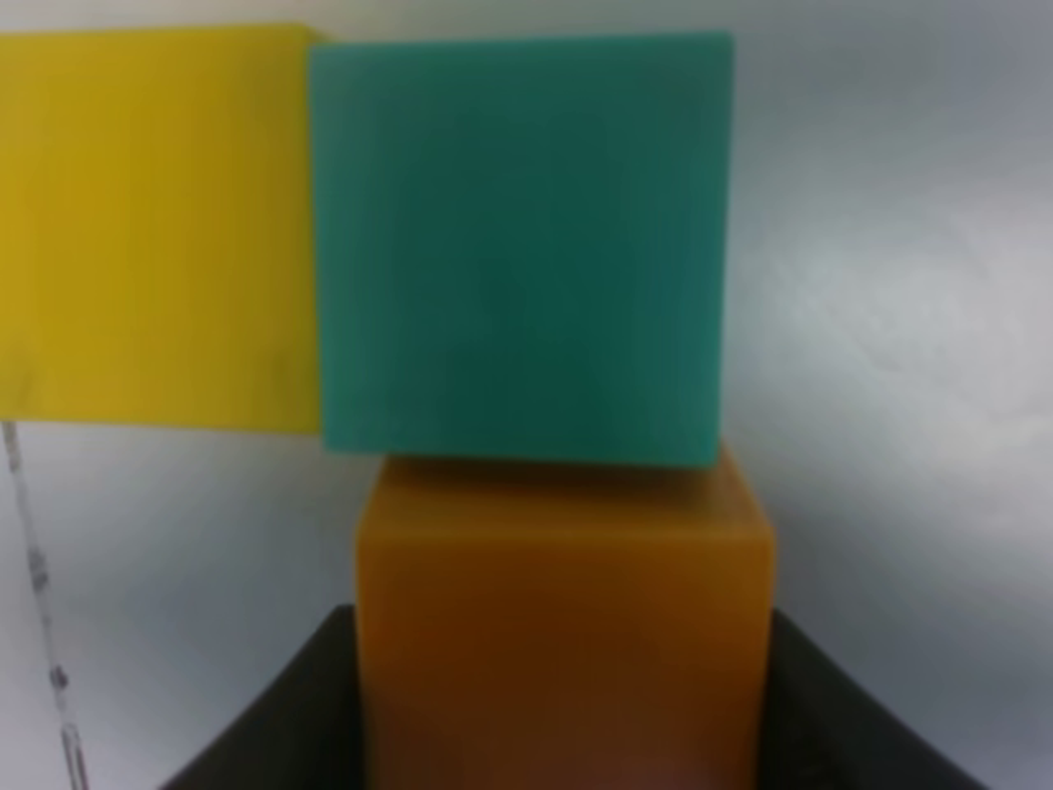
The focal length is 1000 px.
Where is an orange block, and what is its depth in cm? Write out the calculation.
Location: (558, 626)
Edges: (356, 618), (769, 618)
Size in the image = 769 - 356 = 413 px
Actual size: about 4.0 cm
Distance = focal length * actual size / size in the image = 1000 * 4.0 / 413 = 9.7 cm
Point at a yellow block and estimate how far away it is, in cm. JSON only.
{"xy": [157, 231], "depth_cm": 12.8}
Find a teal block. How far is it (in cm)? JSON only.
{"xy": [517, 249], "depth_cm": 9.7}
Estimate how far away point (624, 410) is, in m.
0.097
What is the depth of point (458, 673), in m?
0.099
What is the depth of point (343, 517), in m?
0.151
